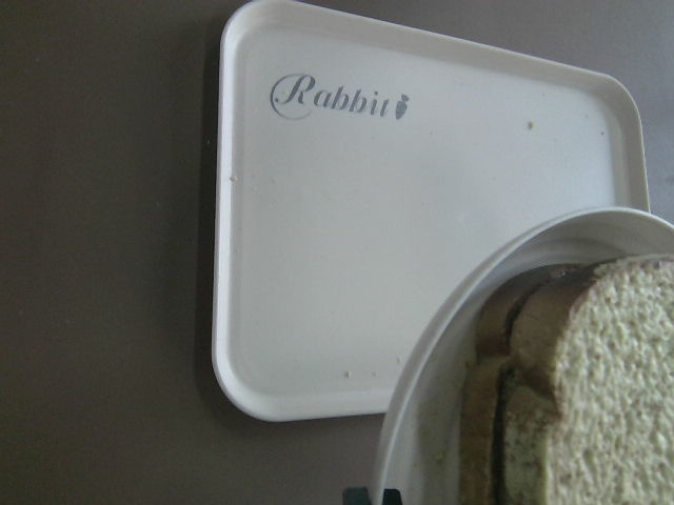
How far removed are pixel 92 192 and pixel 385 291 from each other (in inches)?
6.38

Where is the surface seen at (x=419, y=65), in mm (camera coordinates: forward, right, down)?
(312, 52, -121)

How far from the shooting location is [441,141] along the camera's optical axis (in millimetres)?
310

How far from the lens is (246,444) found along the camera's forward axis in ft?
0.81

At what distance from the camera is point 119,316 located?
23.4 centimetres

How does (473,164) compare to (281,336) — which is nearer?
(281,336)

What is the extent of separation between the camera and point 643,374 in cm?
14.8

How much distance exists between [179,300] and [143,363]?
0.03 meters

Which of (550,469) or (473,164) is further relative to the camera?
(473,164)

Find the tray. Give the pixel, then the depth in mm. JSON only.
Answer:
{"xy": [349, 263], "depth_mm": 277}

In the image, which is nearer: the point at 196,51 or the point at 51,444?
the point at 51,444

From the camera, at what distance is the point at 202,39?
265 mm

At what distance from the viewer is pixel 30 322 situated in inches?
8.67

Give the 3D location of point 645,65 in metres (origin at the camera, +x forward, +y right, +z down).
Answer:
(0.390, 0.246, -0.152)

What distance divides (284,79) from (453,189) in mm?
122

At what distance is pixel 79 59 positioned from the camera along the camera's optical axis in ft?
0.79

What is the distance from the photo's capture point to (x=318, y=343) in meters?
0.27
